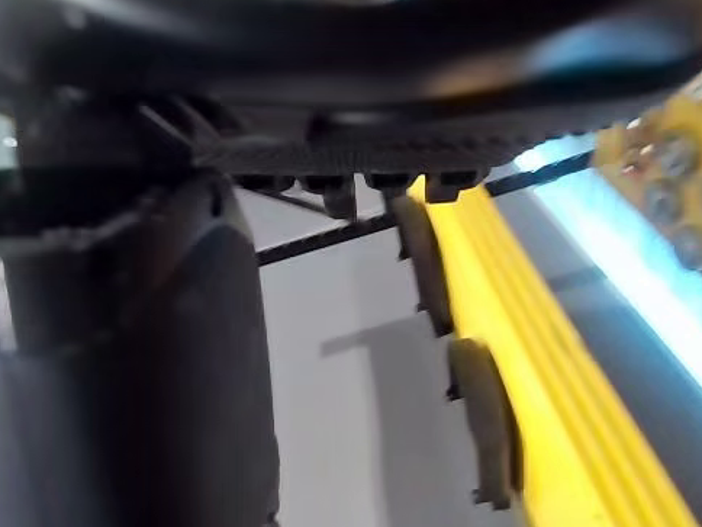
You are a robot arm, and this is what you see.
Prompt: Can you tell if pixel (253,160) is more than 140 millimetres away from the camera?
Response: No.

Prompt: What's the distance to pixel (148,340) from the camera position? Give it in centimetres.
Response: Approx. 4.3 centimetres.

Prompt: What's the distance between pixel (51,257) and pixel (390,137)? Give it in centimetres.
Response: Approx. 4.7 centimetres.

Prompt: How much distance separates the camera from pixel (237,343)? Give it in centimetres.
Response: Approx. 6.6 centimetres.

